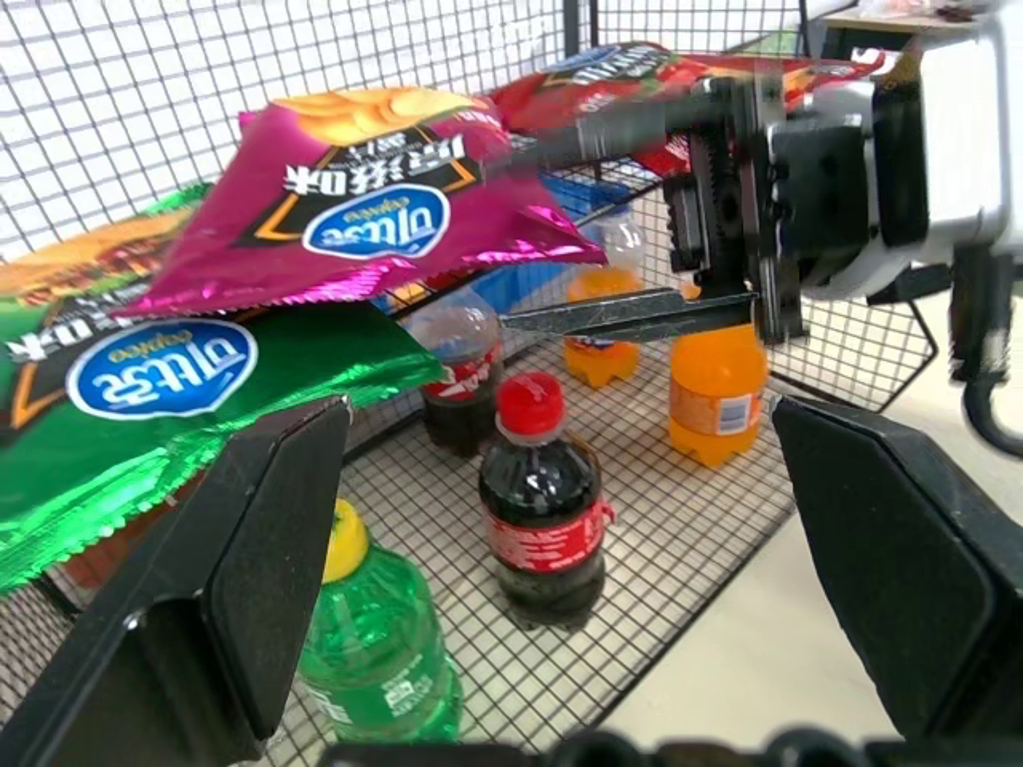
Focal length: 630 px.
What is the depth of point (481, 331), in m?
0.401
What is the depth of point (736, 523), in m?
0.406
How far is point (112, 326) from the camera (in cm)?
20.7
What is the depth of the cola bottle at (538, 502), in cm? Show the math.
Real span ≈ 5.6 cm
Edge pixels: (487, 512), (600, 492)
Span in the image = √((600 − 487)² + (512 − 492)²) = 115 px
Depth = focal length × real span / span in the image = 630 × 5.6 / 115 = 30.7 cm
